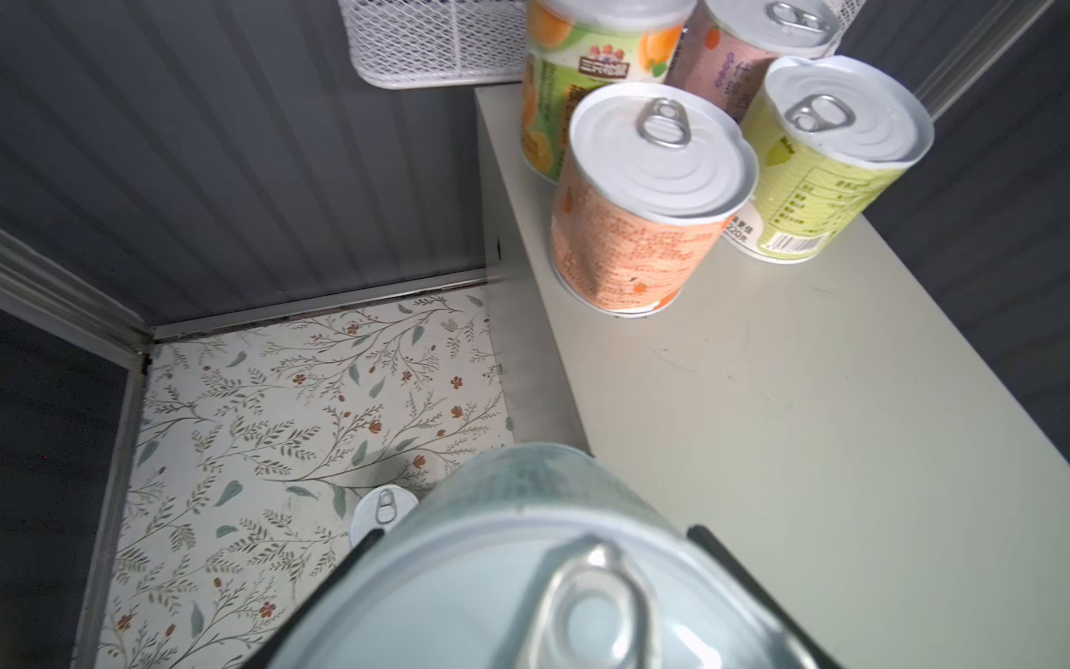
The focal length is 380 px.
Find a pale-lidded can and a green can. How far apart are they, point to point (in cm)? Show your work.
Pale-lidded can: pixel (659, 177), depth ≈ 14.2 cm
Green can: pixel (596, 43), depth ≈ 15.6 cm
Difference in the image plane ≈ 6.2 cm
Depth difference = 15.6 - 14.2 = 1.4 cm
Total distance = √(difference in the image plane² + depth difference²) = √(6.2² + 1.4²) = 6.4 cm
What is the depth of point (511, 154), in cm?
22.8
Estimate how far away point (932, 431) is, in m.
0.171
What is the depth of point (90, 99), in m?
0.319
